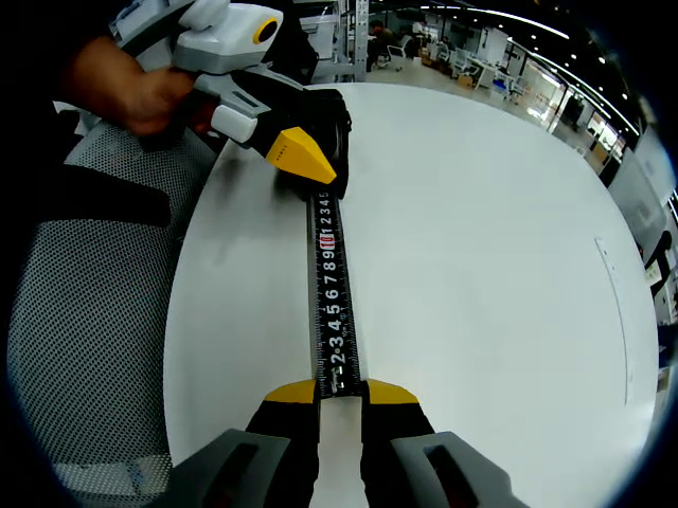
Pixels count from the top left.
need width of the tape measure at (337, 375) My estimate is 2.1 cm.
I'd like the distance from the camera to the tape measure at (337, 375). Close to 10.8 cm.
